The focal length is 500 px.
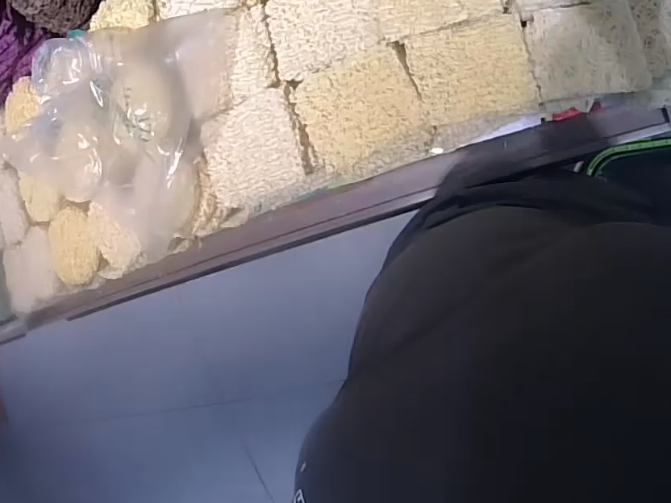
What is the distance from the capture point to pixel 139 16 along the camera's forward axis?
1.776ft

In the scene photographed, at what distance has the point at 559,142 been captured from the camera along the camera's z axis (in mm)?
696

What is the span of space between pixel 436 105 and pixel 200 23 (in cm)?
29.6

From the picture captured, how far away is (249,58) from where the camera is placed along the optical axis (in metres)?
0.530

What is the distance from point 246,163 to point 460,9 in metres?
0.283

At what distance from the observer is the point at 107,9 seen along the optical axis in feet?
1.826

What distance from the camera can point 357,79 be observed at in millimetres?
497

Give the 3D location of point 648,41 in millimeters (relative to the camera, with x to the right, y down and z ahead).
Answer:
(328, -234, 423)

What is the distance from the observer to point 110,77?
0.502 metres

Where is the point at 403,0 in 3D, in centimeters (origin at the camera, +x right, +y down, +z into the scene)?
(5.7, -25.1, 44.9)

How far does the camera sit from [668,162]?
3.671 feet

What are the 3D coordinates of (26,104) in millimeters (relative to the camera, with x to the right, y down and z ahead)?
(-498, -216, 640)

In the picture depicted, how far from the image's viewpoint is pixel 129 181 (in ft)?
1.843

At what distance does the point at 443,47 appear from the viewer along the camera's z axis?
18.28 inches
